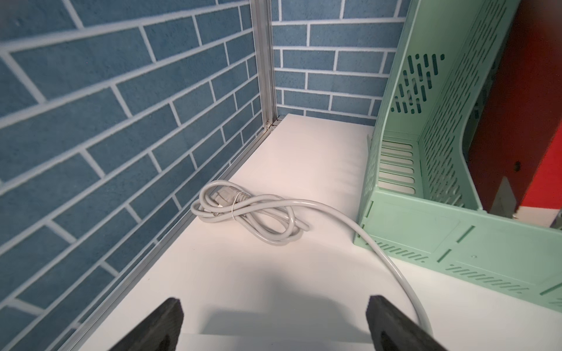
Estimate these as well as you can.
1. Verify: the surface at (337, 94) has smaller depth from the camera than the surface at (421, 118). Answer in JSON.
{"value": false}
2. does the camera sit more than 62 centimeters from the surface at (217, 99)
Answer in JSON.
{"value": false}
3. Now determine: the surface at (186, 177) or the surface at (83, 195), which is farther from the camera? Answer in JSON.
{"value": "surface at (186, 177)"}
